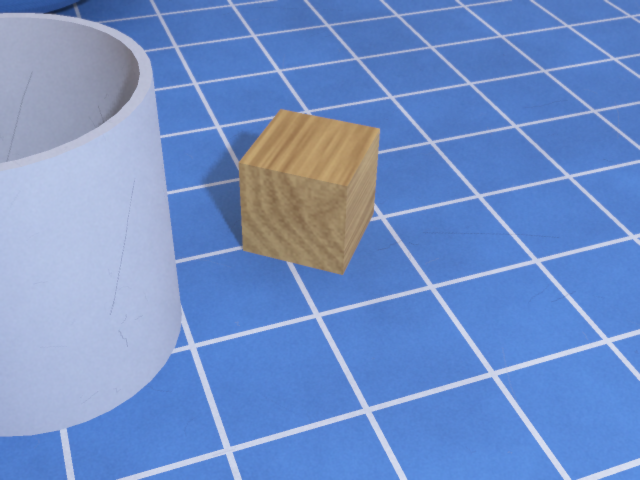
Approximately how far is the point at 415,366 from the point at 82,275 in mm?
98

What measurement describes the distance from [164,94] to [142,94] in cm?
16.9

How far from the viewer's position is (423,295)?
25.6cm

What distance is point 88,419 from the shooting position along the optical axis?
21.6 cm

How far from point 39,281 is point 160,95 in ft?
0.604

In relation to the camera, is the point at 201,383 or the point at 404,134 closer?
the point at 201,383

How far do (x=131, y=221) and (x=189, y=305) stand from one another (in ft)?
0.202

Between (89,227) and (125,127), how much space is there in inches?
0.94

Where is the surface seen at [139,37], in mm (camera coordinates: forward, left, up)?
(396, 88, 99)

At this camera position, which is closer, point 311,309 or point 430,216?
point 311,309

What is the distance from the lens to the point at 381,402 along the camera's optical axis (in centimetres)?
22.3

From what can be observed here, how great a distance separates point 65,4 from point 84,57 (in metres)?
0.196

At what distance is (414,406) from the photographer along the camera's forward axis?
8.73 inches

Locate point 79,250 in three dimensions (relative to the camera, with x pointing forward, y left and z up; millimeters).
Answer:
(184, 54, -2)

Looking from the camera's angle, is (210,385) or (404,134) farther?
(404,134)

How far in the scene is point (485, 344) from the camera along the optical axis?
24.0cm

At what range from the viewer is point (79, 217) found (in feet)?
0.590

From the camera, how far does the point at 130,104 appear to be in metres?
0.185

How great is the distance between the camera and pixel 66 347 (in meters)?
0.198

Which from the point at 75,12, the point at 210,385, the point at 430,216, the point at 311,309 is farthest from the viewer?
the point at 75,12

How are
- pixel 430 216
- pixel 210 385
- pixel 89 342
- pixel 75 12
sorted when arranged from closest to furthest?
pixel 89 342, pixel 210 385, pixel 430 216, pixel 75 12

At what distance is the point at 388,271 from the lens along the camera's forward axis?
0.265 meters

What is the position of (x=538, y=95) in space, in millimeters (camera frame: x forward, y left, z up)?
(359, -96, 64)
